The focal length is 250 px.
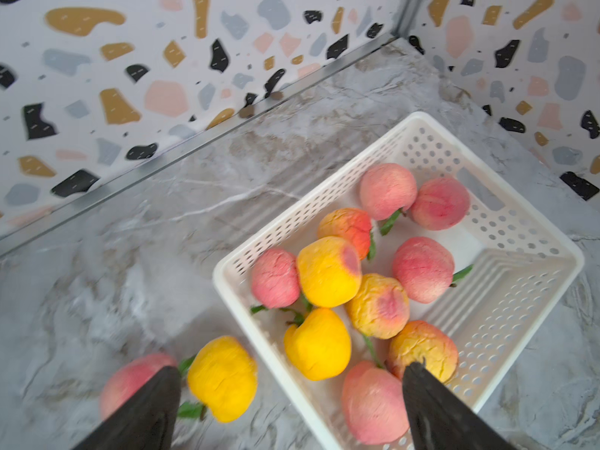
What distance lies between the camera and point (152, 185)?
0.366 metres

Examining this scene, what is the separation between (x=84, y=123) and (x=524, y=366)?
24.47 inches

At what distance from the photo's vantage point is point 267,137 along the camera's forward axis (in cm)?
41.3

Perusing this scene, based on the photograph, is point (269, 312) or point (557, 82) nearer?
point (269, 312)

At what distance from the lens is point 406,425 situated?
0.234 metres

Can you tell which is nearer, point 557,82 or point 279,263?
point 279,263

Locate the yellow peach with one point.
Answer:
(222, 383)

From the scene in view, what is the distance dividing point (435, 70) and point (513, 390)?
19.90 inches

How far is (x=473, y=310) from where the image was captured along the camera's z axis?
34.5 cm

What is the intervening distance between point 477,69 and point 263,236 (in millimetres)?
526

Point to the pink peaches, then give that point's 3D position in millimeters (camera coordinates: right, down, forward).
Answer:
(131, 379), at (-156, 134, 222)

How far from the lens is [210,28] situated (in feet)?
1.064

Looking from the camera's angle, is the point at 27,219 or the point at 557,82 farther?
the point at 557,82

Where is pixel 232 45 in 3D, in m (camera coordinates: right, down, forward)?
(-0.096, -0.235, 0.360)

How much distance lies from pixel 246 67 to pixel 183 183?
0.196 m

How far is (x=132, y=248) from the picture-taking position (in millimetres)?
330

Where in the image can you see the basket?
(418, 121)

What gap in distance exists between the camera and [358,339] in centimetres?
31.3

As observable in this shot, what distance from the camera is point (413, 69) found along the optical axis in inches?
19.64

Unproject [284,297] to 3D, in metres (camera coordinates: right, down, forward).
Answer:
(-0.018, 0.075, 0.276)
